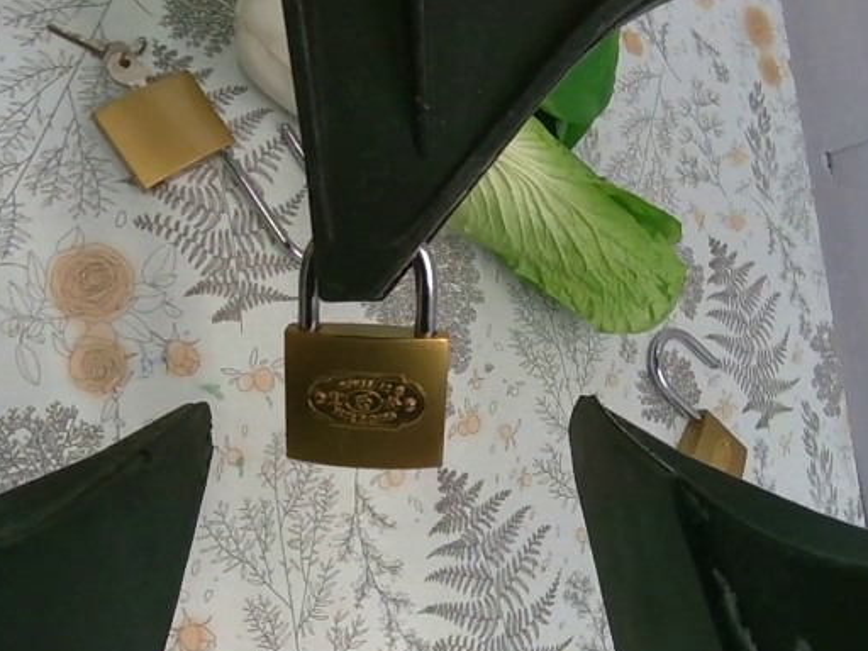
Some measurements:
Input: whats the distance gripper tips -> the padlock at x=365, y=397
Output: Approximately 0.8 cm.
